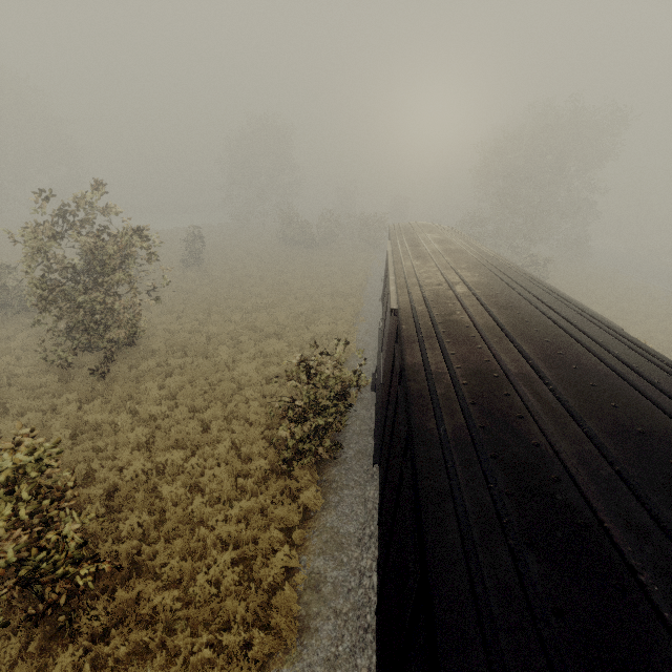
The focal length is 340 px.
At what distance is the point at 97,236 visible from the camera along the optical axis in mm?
9977

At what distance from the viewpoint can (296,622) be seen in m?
5.59

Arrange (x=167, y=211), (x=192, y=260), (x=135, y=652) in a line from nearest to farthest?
(x=135, y=652), (x=192, y=260), (x=167, y=211)

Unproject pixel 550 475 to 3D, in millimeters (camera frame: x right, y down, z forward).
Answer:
(1453, 941, 2273)

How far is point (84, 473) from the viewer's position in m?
8.76

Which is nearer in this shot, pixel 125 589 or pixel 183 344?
pixel 125 589

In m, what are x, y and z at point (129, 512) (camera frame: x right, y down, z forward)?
(-4.73, 4.06, 7.71)

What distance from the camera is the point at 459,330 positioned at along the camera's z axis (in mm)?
4559

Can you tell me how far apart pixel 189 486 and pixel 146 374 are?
5.36 metres

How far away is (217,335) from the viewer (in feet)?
54.0

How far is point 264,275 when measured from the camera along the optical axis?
1053 inches

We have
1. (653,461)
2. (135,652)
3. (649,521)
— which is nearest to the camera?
(649,521)

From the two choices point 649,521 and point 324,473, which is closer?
point 649,521

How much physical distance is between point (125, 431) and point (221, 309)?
33.7 feet

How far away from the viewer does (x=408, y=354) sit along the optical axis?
13.6 feet

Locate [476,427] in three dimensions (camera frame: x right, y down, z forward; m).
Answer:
(1.16, 0.76, 2.79)

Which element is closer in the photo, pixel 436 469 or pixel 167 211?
pixel 436 469
